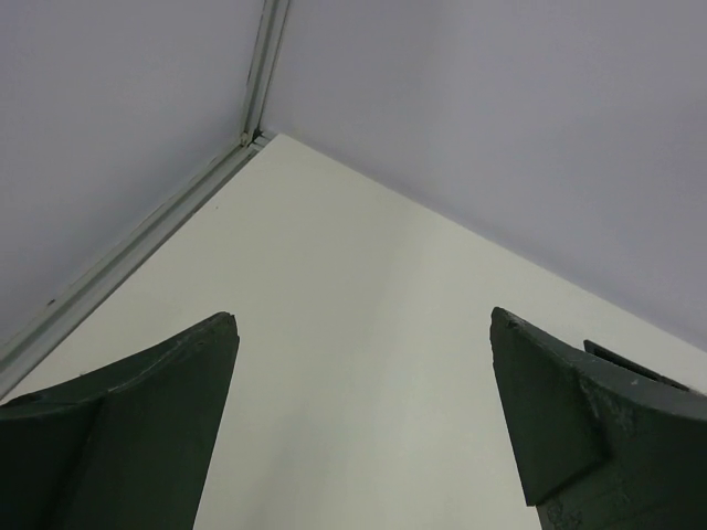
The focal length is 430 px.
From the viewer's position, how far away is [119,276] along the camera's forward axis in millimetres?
478

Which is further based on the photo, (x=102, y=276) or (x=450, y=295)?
(x=450, y=295)

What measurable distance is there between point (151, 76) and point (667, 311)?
0.924 meters

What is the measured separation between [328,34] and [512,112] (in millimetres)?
307

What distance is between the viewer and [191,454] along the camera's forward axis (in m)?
0.110

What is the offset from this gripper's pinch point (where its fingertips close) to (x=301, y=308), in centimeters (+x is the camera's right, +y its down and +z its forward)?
(-7.1, 3.3, 37.5)

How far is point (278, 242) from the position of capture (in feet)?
1.925

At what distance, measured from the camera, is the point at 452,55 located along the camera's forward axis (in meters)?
0.634

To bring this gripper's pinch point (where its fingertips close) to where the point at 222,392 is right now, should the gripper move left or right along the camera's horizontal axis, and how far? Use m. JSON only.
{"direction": "left", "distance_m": 0.044}

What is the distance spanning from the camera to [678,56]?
22.08 inches

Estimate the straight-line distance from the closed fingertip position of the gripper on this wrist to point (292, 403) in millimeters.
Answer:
320

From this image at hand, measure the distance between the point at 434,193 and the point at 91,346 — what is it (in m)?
0.583

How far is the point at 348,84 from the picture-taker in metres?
0.703

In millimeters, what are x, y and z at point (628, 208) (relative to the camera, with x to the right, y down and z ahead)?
(444, -95, 706)

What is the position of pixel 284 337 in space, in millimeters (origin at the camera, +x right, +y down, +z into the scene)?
(-84, 81, 487)

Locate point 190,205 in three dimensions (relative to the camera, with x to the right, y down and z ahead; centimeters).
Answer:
(-23.4, -8.3, 59.6)

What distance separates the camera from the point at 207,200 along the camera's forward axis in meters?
0.607

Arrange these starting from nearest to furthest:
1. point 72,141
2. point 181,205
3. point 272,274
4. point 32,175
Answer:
point 32,175, point 72,141, point 272,274, point 181,205

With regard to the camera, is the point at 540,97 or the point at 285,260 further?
the point at 540,97

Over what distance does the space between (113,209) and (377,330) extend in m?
0.343

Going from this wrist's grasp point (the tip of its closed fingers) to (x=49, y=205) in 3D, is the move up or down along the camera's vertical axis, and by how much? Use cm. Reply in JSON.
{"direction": "up", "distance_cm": 7.4}

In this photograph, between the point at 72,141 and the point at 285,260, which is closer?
the point at 72,141

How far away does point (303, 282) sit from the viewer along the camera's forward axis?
55.3 cm

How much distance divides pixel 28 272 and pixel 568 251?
2.601 feet

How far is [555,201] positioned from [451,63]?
291 millimetres

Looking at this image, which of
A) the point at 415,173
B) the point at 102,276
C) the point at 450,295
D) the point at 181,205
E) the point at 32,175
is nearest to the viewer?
the point at 32,175

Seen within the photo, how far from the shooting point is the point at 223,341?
135 mm
